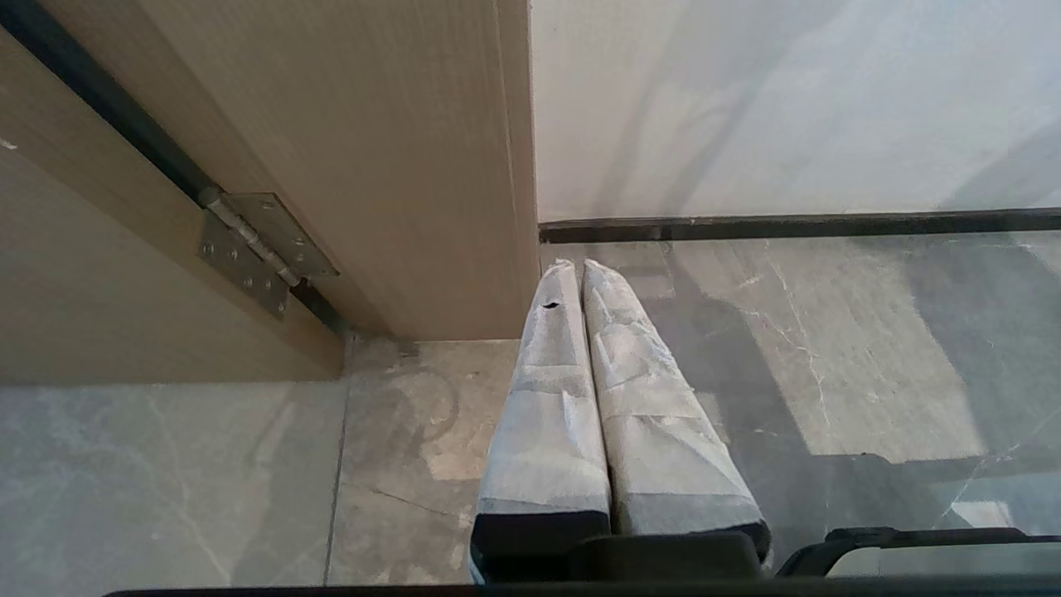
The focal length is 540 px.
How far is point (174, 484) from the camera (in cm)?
67.0
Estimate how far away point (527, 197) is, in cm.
43.2
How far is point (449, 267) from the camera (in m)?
0.536
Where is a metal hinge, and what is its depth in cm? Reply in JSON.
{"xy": [259, 249], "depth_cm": 50.5}
